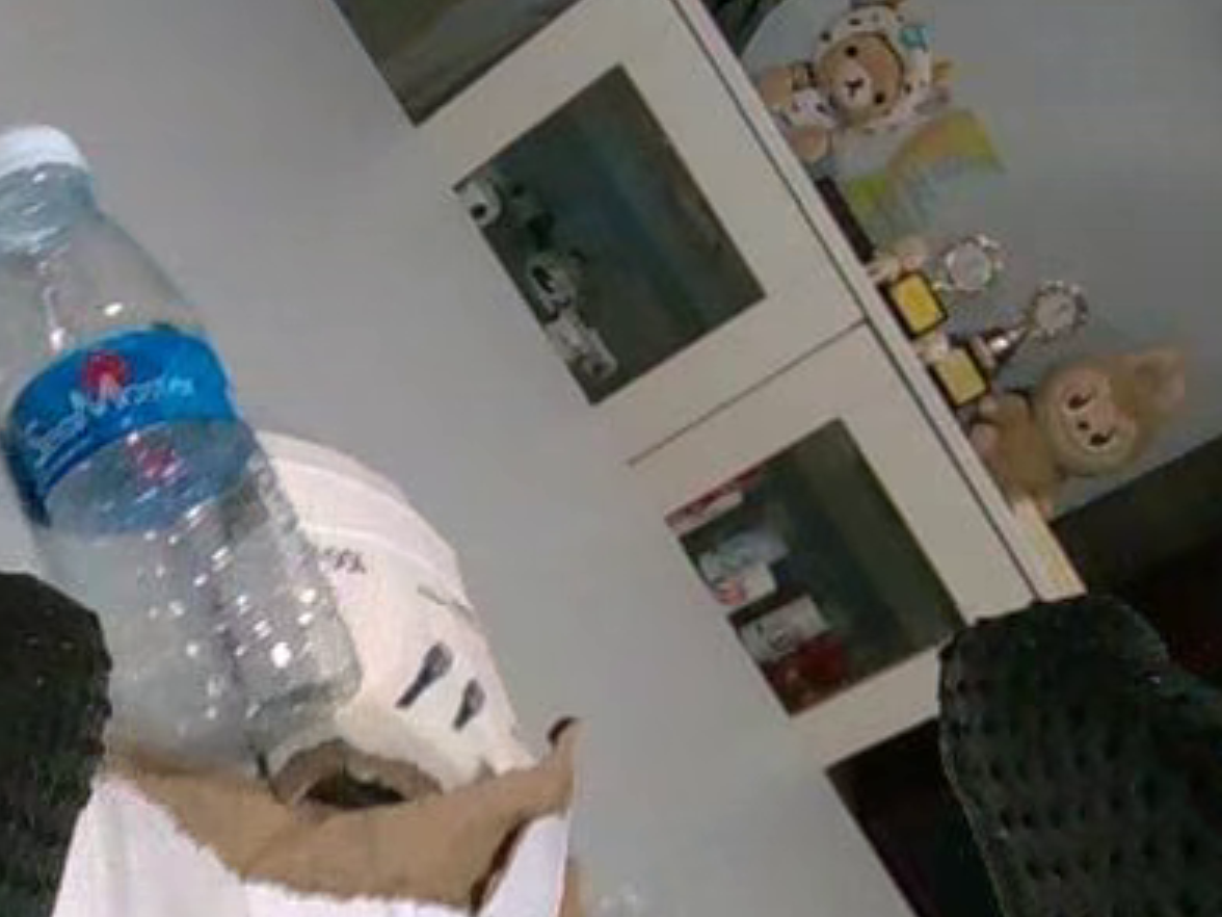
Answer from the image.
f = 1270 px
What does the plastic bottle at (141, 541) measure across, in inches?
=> 2.0 in
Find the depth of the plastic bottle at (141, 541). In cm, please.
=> 26.7 cm
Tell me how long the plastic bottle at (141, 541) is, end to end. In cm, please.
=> 15.9 cm
